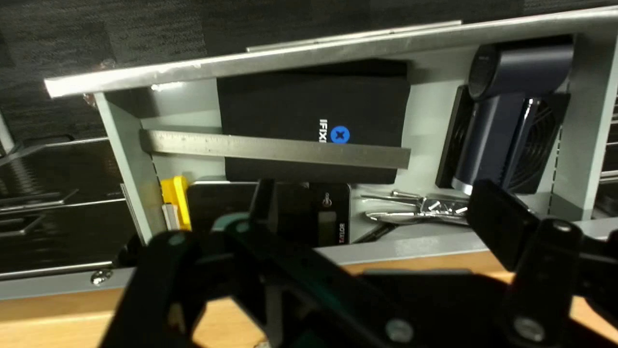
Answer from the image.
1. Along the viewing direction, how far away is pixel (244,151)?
40.7 cm or so.
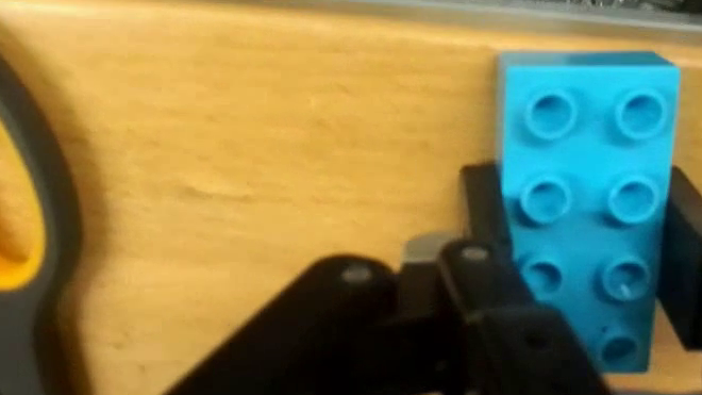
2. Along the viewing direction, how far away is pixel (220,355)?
10.3 cm or so.
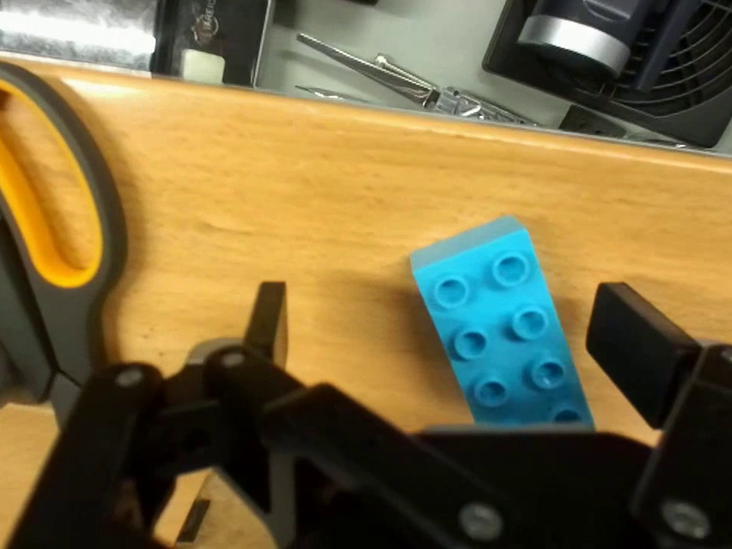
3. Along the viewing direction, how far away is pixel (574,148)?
16.5 cm or so.
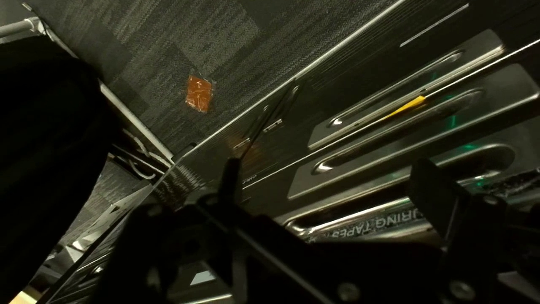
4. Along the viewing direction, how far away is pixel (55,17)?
112.9 cm or so.
